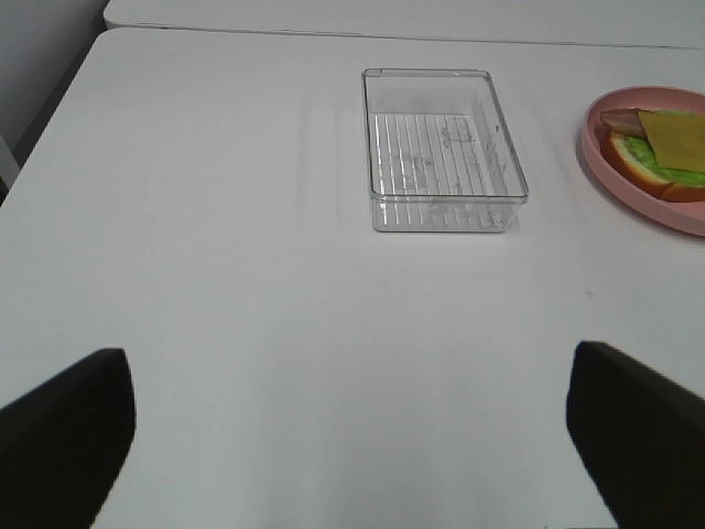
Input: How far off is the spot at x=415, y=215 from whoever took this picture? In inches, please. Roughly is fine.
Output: 18 in.
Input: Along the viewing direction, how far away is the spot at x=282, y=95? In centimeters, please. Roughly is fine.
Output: 60 cm.
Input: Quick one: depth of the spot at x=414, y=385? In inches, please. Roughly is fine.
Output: 15 in.
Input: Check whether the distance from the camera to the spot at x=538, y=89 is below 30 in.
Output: Yes.
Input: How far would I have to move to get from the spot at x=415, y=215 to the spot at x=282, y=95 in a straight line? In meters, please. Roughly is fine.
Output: 0.24 m.
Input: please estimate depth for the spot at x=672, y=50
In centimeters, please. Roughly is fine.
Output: 70 cm.
